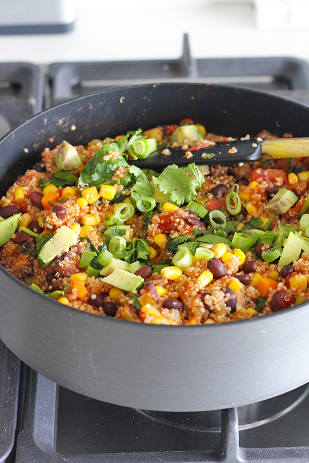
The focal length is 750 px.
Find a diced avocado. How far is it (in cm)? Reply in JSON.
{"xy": [123, 280], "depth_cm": 52.3}
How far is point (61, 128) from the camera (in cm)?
64.9
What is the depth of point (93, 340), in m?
0.461
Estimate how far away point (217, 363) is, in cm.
46.0
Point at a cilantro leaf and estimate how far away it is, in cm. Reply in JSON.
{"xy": [176, 184], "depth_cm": 59.5}
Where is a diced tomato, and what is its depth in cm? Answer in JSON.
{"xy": [268, 175], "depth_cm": 62.0}
